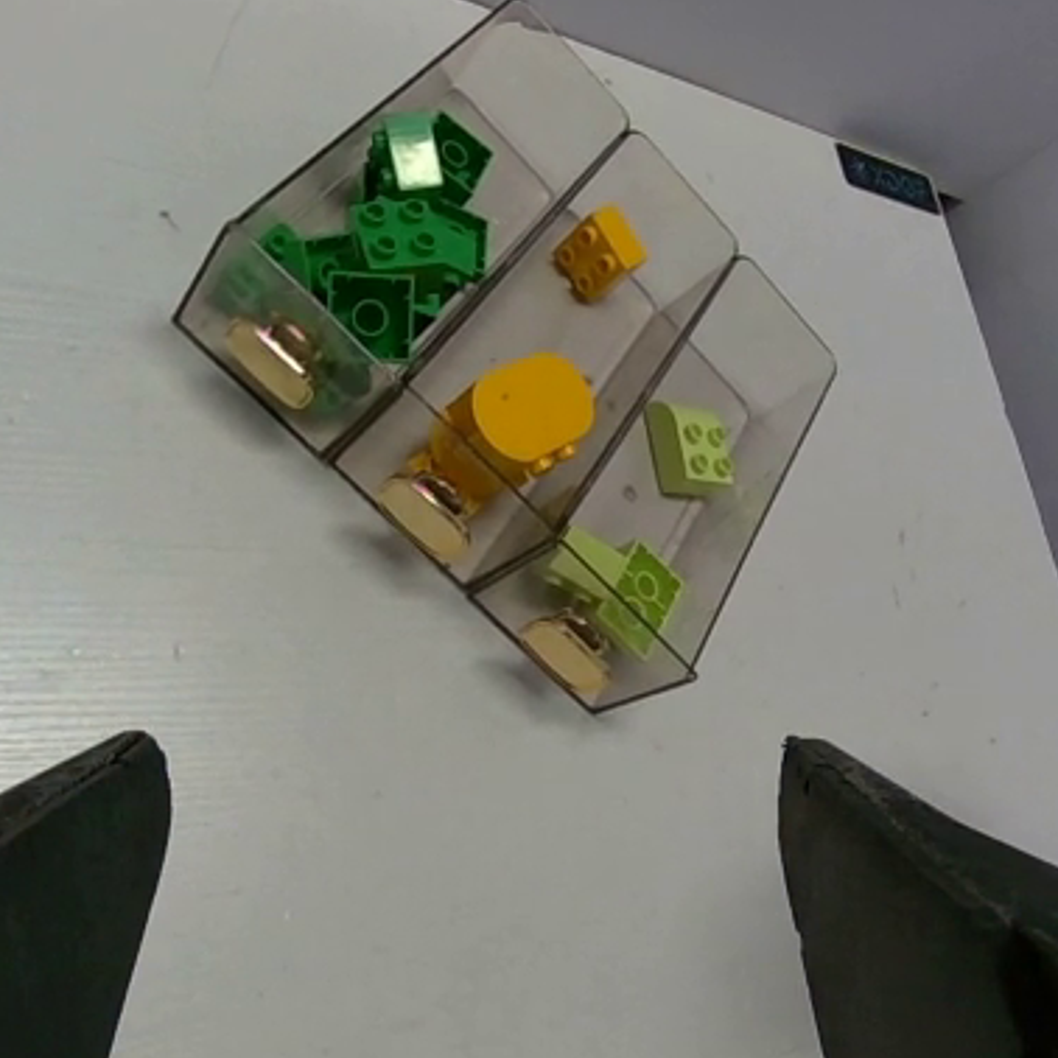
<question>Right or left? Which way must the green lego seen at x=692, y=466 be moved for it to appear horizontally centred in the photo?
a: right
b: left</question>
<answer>b</answer>
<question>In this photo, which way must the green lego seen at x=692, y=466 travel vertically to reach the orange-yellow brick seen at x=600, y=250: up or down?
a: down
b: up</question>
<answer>b</answer>
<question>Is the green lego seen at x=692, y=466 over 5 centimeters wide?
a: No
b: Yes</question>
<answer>a</answer>
